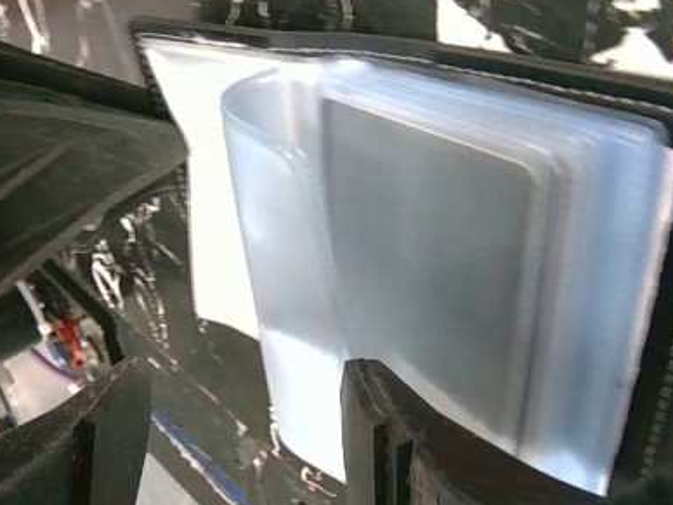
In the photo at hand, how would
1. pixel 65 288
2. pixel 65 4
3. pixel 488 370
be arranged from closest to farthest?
1. pixel 488 370
2. pixel 65 4
3. pixel 65 288

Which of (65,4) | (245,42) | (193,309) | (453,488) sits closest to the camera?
(453,488)

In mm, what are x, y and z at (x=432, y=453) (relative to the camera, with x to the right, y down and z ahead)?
(13, 27, 90)

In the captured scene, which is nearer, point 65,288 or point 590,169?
point 590,169

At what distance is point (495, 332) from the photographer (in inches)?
5.23

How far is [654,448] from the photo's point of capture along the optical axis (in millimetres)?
130

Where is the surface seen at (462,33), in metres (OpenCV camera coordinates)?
(0.023, -0.040, 0.130)

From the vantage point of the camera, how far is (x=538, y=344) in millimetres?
127

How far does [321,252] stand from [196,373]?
0.540ft

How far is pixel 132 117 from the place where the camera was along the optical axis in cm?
18.5

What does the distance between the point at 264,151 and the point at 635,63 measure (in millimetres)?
79

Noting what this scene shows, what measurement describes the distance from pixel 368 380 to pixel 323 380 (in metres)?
0.056

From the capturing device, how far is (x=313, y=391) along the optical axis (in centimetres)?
18.8

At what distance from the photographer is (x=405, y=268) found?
5.73 inches

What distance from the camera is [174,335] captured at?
30.6 cm

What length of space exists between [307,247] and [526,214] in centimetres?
6.3

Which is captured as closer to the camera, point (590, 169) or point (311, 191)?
point (590, 169)

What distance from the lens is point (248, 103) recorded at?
156 mm

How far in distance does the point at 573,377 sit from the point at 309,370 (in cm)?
7.8

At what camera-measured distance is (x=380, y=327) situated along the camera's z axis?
160 millimetres

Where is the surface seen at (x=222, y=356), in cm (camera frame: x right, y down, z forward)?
(-4.7, 4.3, 27.5)

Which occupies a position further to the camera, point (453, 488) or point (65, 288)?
point (65, 288)

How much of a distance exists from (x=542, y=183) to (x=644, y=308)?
0.027 metres
